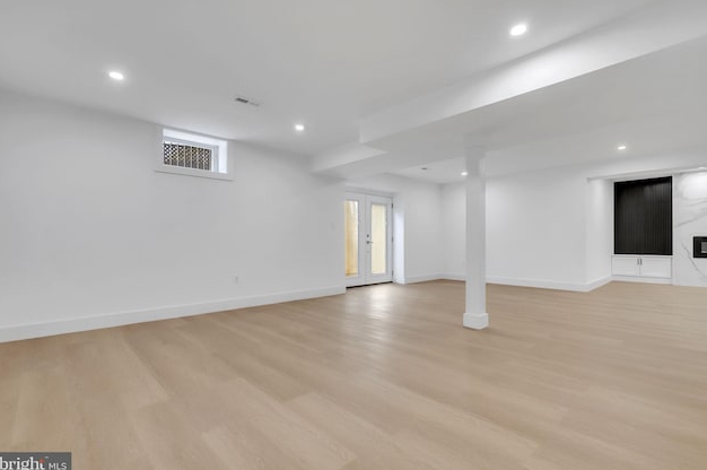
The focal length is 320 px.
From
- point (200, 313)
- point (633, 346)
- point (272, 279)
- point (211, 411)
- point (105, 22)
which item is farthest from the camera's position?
point (272, 279)

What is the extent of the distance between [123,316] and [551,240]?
834 cm

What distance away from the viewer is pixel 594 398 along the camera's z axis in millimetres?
2249

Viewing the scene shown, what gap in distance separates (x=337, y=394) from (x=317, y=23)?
2869 mm

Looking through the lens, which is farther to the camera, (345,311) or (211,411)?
(345,311)

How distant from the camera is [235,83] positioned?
11.3 ft

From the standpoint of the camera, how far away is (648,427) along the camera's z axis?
1.89 meters

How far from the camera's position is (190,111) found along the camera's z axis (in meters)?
4.16

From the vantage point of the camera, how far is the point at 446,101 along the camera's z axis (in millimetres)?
3457

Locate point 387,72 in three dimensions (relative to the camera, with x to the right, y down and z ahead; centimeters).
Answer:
(35, -164, 321)

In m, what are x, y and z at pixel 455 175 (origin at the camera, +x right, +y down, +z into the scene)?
(2.67, -1.54, 8.20)

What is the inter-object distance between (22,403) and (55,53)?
2.96m

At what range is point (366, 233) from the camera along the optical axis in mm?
7972

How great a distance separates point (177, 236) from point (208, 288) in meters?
0.95

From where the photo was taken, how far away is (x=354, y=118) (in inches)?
172

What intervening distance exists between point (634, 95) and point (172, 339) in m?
5.35

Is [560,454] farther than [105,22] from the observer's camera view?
No

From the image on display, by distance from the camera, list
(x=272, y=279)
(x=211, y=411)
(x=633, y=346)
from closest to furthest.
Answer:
(x=211, y=411)
(x=633, y=346)
(x=272, y=279)

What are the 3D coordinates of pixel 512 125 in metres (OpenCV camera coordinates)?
(1.82, -1.25, 3.61)

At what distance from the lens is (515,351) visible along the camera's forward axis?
321 centimetres

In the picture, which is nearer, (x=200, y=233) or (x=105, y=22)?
(x=105, y=22)

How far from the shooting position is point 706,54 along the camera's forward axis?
2.25 m

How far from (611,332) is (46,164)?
7174 millimetres
